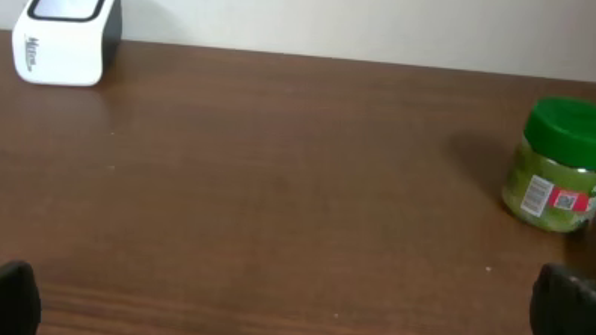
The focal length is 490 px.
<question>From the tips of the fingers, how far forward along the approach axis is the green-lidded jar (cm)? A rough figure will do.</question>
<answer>23</answer>
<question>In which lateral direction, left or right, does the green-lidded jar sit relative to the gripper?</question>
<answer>right</answer>
